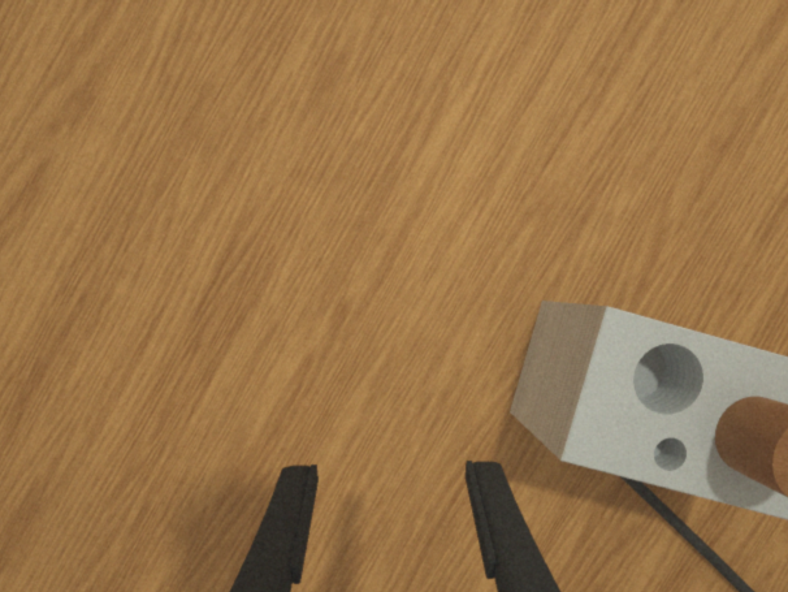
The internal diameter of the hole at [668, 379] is 3 cm.
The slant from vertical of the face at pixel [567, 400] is 0°.
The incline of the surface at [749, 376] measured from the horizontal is 0°.
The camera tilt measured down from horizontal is 88°.
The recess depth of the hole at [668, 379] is 2 cm.
